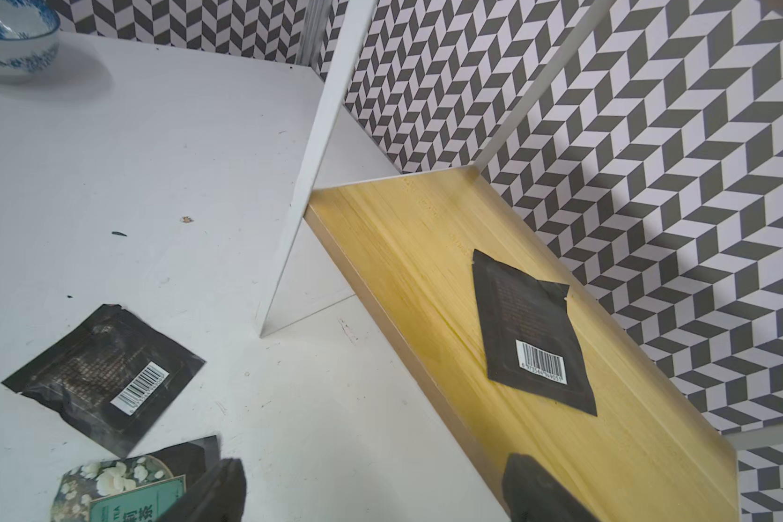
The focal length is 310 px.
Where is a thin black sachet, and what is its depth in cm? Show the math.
Position in the image: (113, 373)
Endpoints: (57, 342), (163, 411)
Span in the image = √((163 - 57)² + (411 - 342)²) = 126 px
Real span ≈ 9.2 cm
Distance = focal length × real span / span in the image = 310 × 9.2 / 126 = 22.6 cm
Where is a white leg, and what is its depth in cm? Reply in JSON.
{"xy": [350, 45], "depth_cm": 12.4}
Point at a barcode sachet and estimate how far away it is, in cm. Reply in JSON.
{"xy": [144, 385], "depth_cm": 24.2}
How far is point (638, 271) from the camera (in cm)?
39.7
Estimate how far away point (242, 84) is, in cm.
55.4
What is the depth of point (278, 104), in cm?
57.2
